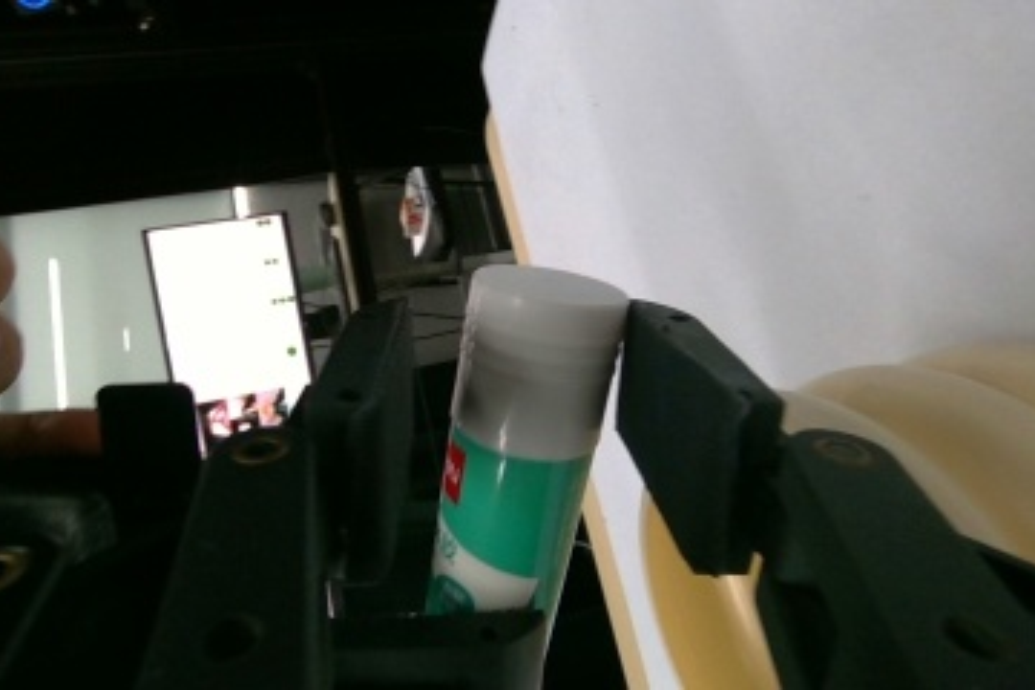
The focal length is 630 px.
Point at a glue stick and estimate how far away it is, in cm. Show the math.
Location: (541, 311)
Endpoints: (450, 435), (589, 456)
Apparent span = √((589 - 450)² + (456 - 435)²) = 141 px
Real span ≈ 2.3 cm
Depth = focal length × real span / apparent span = 630 × 2.3 / 141 = 10.3 cm
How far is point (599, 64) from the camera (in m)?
0.34
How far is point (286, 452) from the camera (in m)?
0.07
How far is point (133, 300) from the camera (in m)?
1.92
